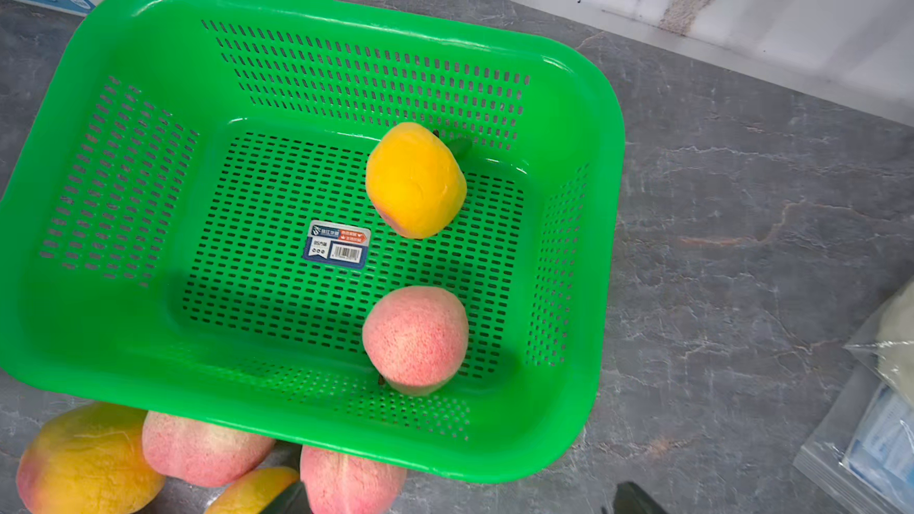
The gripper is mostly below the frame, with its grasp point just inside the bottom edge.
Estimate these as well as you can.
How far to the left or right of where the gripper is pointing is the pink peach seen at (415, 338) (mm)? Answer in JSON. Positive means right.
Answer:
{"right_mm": -27}
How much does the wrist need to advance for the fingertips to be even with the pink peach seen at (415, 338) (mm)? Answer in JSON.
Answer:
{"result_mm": 131}
